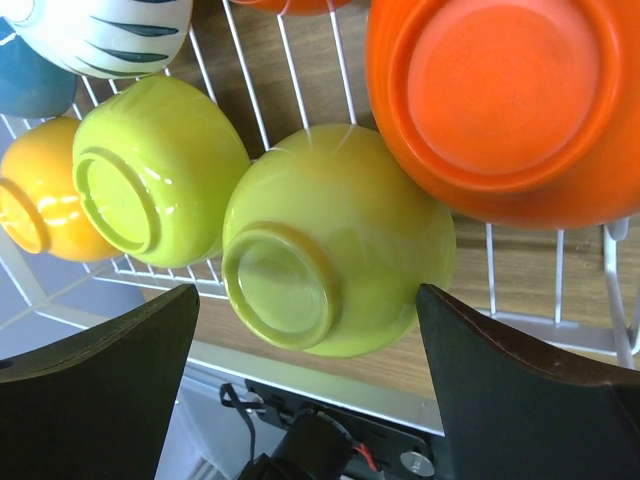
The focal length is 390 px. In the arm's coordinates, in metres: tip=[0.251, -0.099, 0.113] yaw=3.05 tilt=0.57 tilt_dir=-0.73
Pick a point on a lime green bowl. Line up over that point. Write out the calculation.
Lime green bowl: pixel (334, 239)
Spot straight below the gripper: (305, 294)
Gap right in the picture ≈ 0.008 m
Gap up in the picture ≈ 0.022 m
Picture right, in the arm's axes = (cos(yaw), sin(yaw)) = (cos(3.05), sin(3.05)) = (-0.996, 0.091)
Picture up, in the arm's axes = (-sin(yaw), cos(yaw)) = (-0.091, -0.996)
Move = gap right × picture right + gap up × picture up = 0.008 × (-0.996, 0.091) + 0.022 × (-0.091, -0.996) = (-0.010, -0.021) m
Target = tip + move = (0.251, -0.099) + (-0.010, -0.021) = (0.241, -0.120) m
Length of the move = √((-0.010)² + (-0.021)²) = 0.023 m
Lined up before the move (within 0.02 m)? 0.023 ≥ 0.02, so no
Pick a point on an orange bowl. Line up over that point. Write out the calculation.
Orange bowl: pixel (43, 217)
Spot straight below the gripper: (305, 294)
Gap right in the picture ≈ -0.205 m
Gap up in the picture ≈ -0.021 m (as if seen from straight overhead; perspective puts the point's pixel above the landing spot)
Picture right, in the arm's axes = (cos(yaw), sin(yaw)) = (cos(3.05), sin(3.05)) = (-0.996, 0.091)
Picture up, in the arm's axes = (-sin(yaw), cos(yaw)) = (-0.091, -0.996)
Move = gap right × picture right + gap up × picture up = -0.205 × (-0.996, 0.091) + (-0.021) × (-0.091, -0.996) = (0.206, 0.002) m
Target = tip + move = (0.251, -0.099) + (0.206, 0.002) = (0.457, -0.097) m
Length of the move = √(0.206² + 0.002²) = 0.206 m
Lined up before the move (within 0.02 m)? 0.206 ≥ 0.02, so no
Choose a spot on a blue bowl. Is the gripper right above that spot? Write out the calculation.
Blue bowl: pixel (36, 89)
Spot straight below the gripper: (305, 294)
Gap right in the picture ≈ -0.203 m
Gap up in the picture ≈ 0.055 m
Picture right, in the arm's axes = (cos(yaw), sin(yaw)) = (cos(3.05), sin(3.05)) = (-0.996, 0.091)
Picture up, in the arm's axes = (-sin(yaw), cos(yaw)) = (-0.091, -0.996)
Move = gap right × picture right + gap up × picture up = -0.203 × (-0.996, 0.091) + 0.055 × (-0.091, -0.996) = (0.197, -0.073) m
Target = tip + move = (0.251, -0.099) + (0.197, -0.073) = (0.448, -0.172) m
Length of the move = √(0.197² + (-0.073)²) = 0.210 m
Lined up (within 0.02 m)? 0.210 ≥ 0.02, so no
